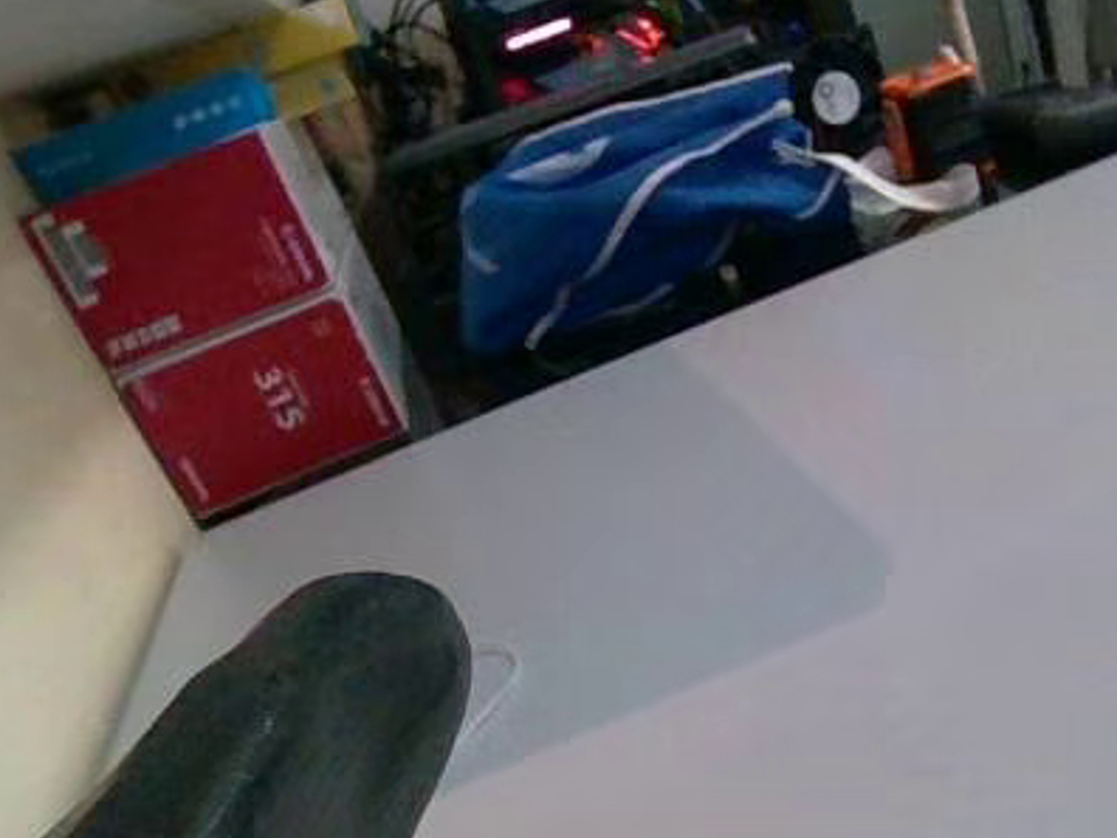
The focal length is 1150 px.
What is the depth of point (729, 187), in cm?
80.6
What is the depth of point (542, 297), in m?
0.834
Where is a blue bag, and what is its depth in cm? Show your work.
Pixel: (627, 198)
Opposite edges: (463, 266), (808, 141)
Apparent size = sqrt((808 - 463)^2 + (266 - 141)^2) = 367 px
Actual size ≈ 27.1 cm
Distance = focal length * actual size / apparent size = 1150 * 27.1 / 367 = 84.9 cm
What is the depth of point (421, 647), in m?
0.092
